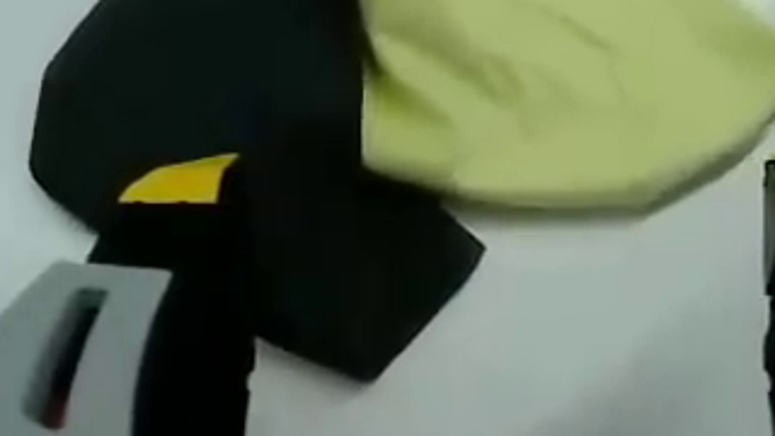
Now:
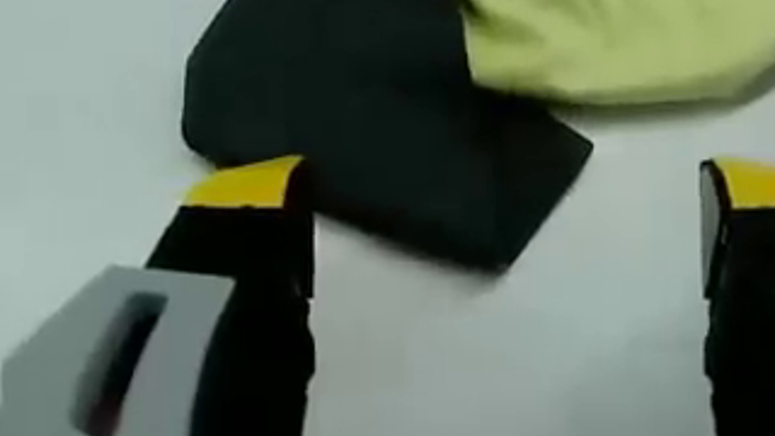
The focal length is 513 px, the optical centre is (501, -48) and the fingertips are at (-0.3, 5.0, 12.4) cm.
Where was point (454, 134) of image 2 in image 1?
[339, 211]
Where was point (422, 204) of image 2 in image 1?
[291, 297]
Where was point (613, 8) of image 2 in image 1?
[529, 89]
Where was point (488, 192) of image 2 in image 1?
[366, 287]
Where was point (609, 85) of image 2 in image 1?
[510, 183]
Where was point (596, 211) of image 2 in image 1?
[483, 322]
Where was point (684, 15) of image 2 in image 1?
[603, 106]
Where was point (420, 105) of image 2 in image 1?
[305, 169]
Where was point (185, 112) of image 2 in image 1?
[35, 135]
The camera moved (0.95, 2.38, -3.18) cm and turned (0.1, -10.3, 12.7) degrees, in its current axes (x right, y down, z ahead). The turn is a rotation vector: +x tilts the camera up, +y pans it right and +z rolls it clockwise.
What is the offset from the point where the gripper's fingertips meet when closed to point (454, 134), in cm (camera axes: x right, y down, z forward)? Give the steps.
Match in image 1: (339, 211)
Lens distortion: too large to triangulate
Estimated depth ≈ 17.0 cm
Right of the camera ≈ -1.6 cm
Down from the camera ≈ 6.3 cm
Offset = (right, down, depth) − fingertips = (-1.6, 6.3, 17.0) − (-0.3, 5.0, 12.4) = (-1.3, 1.3, 4.6) cm
Between the fingers? no
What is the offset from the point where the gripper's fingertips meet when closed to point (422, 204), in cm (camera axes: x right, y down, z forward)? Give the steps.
Match in image 1: (291, 297)
Lens distortion: too large to triangulate
Estimated depth ≈ 14.7 cm
Right of the camera ≈ -2.5 cm
Down from the camera ≈ 8.0 cm
Offset = (right, down, depth) − fingertips = (-2.5, 8.0, 14.7) − (-0.3, 5.0, 12.4) = (-2.2, 3.0, 2.3) cm
Between the fingers? no
